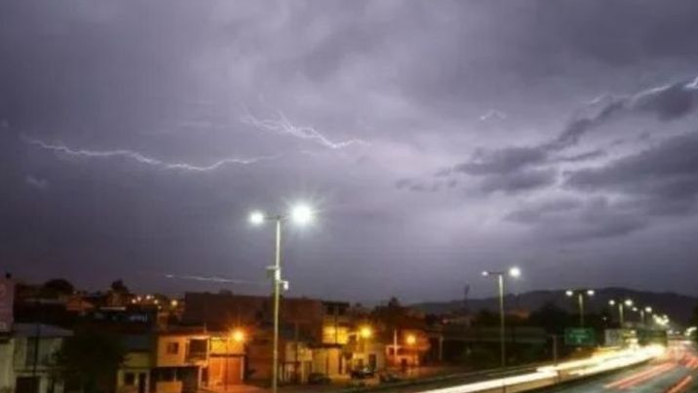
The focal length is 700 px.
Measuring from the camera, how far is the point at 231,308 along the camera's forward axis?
7788cm

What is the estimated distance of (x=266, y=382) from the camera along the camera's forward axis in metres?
63.0

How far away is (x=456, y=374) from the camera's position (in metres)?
76.1

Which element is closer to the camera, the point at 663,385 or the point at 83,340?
the point at 83,340

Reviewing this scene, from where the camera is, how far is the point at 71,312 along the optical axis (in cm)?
6704

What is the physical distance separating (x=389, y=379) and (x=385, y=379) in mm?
521

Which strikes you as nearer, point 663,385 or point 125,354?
point 125,354

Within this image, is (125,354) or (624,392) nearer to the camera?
(125,354)

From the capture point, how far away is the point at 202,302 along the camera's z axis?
79085mm

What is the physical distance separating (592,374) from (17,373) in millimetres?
52649

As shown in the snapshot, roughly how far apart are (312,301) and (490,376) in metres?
21.0

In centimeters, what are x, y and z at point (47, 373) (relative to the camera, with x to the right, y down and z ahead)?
(-1925, 1127, 4399)

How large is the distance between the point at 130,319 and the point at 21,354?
47.9ft

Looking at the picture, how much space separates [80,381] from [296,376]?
2626 cm

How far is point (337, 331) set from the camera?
76.7 m

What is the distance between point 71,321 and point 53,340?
13.8 m

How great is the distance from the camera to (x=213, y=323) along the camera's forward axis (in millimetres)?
69660

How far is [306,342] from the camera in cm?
7166

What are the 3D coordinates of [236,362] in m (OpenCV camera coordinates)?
(-10.06, 14.82, 61.92)

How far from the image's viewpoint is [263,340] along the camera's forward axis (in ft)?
216

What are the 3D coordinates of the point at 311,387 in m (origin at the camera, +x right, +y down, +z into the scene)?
(-3.38, 17.16, 62.21)
